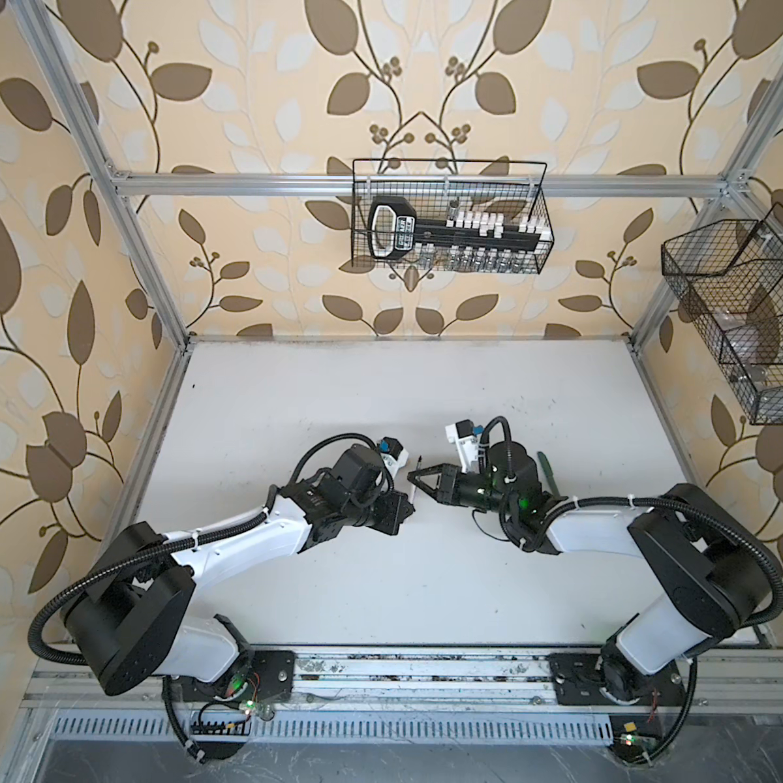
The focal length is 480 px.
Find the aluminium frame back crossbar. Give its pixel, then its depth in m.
(117, 183), 0.923 m
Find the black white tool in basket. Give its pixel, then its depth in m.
(394, 228), 0.847 m
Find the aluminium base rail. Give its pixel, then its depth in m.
(344, 697), 0.738 m
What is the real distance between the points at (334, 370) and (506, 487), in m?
0.607
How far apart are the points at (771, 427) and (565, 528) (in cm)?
52.5
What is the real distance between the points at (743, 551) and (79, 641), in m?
0.616
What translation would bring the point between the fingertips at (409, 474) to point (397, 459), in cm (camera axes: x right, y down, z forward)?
-2.4, -3.9, -8.0
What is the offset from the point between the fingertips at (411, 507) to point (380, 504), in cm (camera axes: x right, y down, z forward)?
-5.4, -3.1, -10.0
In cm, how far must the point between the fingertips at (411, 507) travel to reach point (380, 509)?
11.9
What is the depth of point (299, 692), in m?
0.741
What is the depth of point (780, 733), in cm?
70.7
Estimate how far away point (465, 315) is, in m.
1.207
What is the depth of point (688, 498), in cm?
50.8
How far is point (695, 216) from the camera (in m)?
0.995
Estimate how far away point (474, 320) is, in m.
1.218
